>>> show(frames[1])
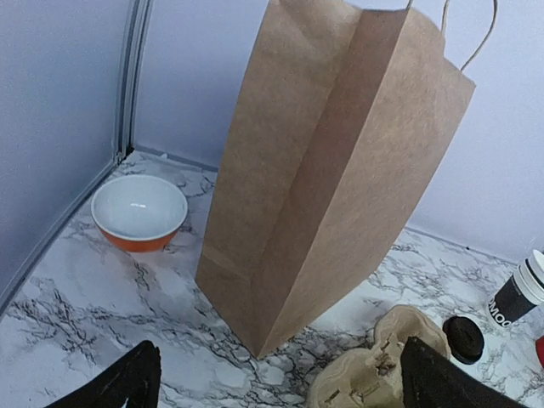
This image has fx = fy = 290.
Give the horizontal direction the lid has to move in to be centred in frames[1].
Left
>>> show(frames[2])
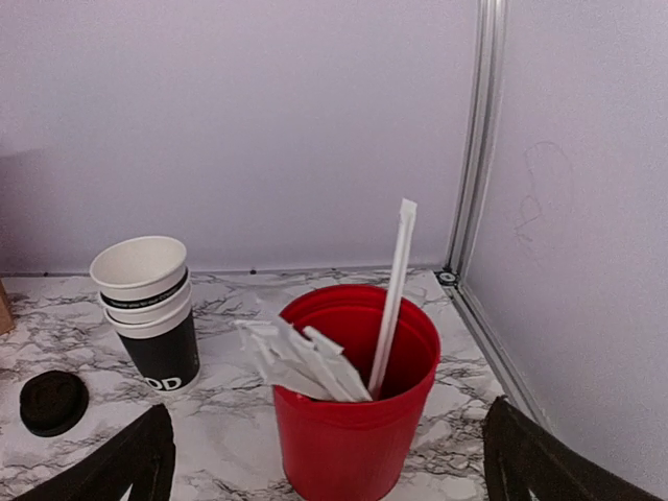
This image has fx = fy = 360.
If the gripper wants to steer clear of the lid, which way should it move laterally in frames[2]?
Right
